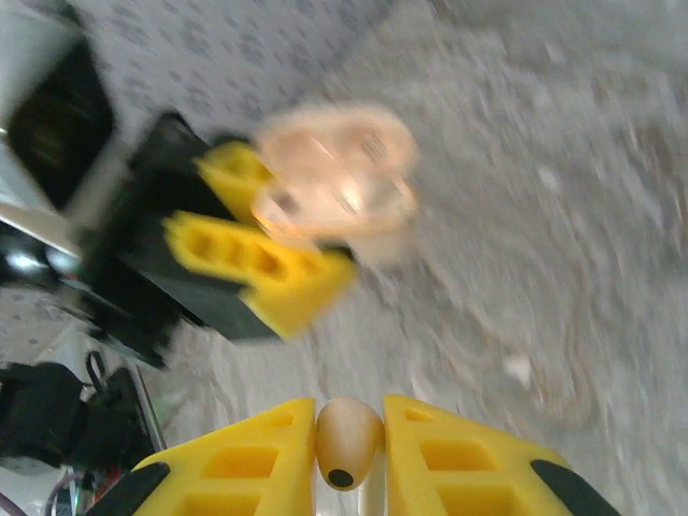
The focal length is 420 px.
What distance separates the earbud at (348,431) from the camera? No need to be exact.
8 centimetres

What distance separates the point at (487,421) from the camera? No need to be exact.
30 centimetres

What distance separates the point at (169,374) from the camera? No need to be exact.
49 centimetres

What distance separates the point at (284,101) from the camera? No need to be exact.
71 centimetres

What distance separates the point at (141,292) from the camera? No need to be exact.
17 centimetres

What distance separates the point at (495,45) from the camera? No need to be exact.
52 centimetres

